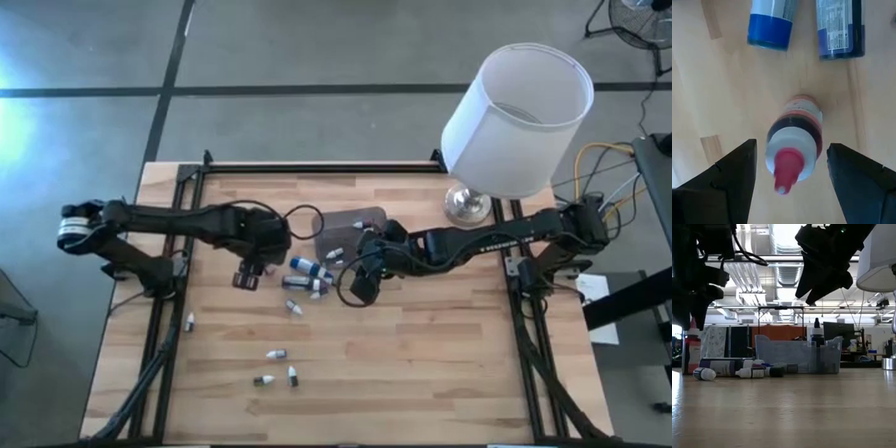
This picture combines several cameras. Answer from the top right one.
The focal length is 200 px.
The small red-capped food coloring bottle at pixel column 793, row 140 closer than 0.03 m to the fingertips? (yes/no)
yes
